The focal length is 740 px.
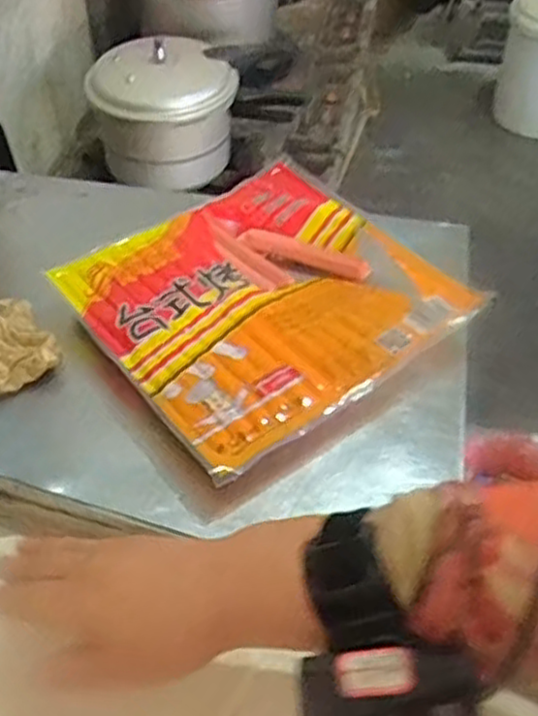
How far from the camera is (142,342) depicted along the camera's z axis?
1.992 ft

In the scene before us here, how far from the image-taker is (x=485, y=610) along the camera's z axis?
300 millimetres

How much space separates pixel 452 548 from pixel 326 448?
277 mm

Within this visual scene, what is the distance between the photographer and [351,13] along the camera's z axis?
6.768ft

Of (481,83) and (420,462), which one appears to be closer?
(420,462)

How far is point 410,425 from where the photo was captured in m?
0.600

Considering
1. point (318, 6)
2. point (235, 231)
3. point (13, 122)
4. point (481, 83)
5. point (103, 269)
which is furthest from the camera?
point (481, 83)

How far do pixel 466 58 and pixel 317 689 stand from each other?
270.0 cm

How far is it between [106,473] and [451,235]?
41.0cm

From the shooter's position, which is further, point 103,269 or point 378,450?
point 103,269

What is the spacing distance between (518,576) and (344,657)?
0.252ft

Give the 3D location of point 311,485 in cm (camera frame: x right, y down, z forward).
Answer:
(3.2, 9.8, 56.6)

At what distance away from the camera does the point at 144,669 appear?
33.7cm

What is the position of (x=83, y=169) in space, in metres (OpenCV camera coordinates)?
(-0.385, -0.392, 1.525)

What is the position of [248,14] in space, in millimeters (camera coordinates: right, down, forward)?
(-48, -783, 1702)

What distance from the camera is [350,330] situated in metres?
0.627

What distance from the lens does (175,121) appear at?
1.332 meters

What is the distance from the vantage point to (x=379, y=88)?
2.119 metres

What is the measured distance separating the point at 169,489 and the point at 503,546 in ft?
0.984

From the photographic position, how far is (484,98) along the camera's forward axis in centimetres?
243.1

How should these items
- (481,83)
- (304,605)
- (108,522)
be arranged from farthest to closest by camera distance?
(481,83)
(108,522)
(304,605)

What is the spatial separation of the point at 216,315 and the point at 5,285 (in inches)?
9.56

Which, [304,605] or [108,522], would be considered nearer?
[304,605]
